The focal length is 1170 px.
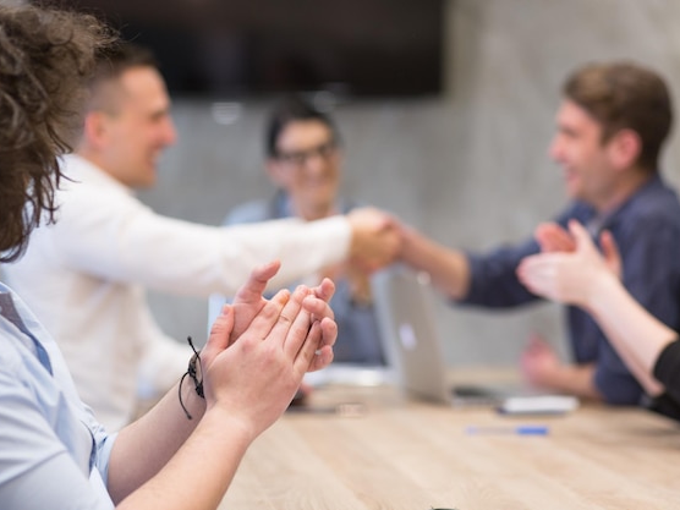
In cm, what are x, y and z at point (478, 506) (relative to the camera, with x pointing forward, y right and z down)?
(171, 20, 37)

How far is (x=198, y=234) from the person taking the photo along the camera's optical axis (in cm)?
258

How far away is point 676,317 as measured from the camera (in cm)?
279

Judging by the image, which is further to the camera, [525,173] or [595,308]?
[525,173]

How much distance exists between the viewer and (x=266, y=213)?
4.34m

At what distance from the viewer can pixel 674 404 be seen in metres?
2.64

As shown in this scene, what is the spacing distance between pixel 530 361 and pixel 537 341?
63 millimetres

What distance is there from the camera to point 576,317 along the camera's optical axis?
313 cm

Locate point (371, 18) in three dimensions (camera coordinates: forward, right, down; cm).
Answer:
(502, 13, -101)

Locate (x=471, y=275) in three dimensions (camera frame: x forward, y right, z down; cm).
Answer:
(342, 38, 6)

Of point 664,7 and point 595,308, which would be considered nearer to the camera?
point 595,308

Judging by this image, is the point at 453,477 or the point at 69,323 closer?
the point at 453,477

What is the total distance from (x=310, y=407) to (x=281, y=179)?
5.88 ft

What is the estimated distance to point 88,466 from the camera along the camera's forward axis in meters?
1.35

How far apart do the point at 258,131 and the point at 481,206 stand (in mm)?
1026

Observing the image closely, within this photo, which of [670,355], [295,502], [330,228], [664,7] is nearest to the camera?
[295,502]

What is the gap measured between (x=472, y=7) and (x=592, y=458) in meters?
3.17

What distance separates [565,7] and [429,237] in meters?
1.40

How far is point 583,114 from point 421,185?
7.07ft

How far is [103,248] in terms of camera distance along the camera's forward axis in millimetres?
2475

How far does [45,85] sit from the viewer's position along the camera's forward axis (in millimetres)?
1208

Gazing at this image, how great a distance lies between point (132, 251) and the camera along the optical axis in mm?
2490

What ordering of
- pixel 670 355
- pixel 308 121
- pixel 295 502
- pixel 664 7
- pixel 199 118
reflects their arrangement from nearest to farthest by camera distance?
pixel 295 502 → pixel 670 355 → pixel 664 7 → pixel 308 121 → pixel 199 118
